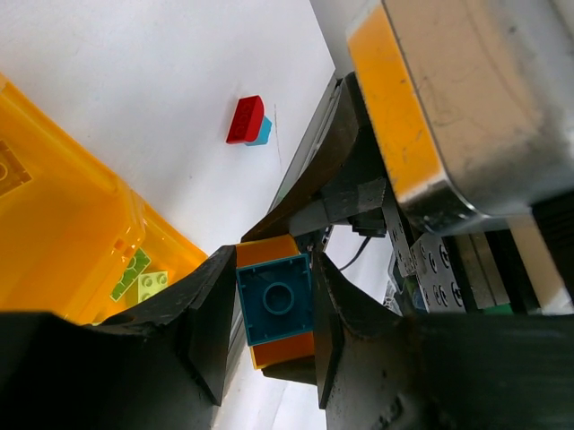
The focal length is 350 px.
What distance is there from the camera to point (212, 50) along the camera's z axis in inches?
15.96

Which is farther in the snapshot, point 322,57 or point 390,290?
point 390,290

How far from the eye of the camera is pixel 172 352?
0.068 m

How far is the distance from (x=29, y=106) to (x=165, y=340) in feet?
0.777

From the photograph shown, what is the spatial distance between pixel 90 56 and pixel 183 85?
0.098m

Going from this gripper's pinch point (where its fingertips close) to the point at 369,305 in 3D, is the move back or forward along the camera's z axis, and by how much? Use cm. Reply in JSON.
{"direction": "back", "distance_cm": 6.3}

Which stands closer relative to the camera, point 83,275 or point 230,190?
point 83,275

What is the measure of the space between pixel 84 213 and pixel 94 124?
0.079m

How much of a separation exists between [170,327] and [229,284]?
0.200ft

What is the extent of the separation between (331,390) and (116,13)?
1.171 ft

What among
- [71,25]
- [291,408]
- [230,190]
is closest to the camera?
[71,25]

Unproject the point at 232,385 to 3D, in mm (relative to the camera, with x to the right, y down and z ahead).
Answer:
(-70, 215, 448)

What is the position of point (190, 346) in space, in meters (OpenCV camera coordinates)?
(-0.022, 0.029, 0.080)

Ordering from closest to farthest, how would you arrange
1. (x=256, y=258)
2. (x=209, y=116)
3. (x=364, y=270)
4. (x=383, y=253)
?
(x=256, y=258) → (x=209, y=116) → (x=364, y=270) → (x=383, y=253)

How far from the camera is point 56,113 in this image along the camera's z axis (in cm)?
27.2

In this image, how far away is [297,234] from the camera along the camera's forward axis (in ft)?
0.573

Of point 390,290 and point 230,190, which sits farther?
point 390,290

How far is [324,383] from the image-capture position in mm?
92

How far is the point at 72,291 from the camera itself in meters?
0.219

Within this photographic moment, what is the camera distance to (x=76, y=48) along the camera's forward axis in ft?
0.927

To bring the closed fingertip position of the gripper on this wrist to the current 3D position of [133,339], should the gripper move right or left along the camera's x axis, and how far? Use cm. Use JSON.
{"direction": "left", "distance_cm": 1.7}

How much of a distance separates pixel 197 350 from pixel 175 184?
30.6cm

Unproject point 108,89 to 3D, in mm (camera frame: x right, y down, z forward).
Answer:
(-157, -113, 305)

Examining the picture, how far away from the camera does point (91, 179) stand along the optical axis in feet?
0.834

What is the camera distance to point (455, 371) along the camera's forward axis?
0.031 m

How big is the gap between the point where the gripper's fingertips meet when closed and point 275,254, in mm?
18

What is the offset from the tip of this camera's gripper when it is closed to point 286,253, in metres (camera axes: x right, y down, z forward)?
(0.006, 0.000, 0.017)
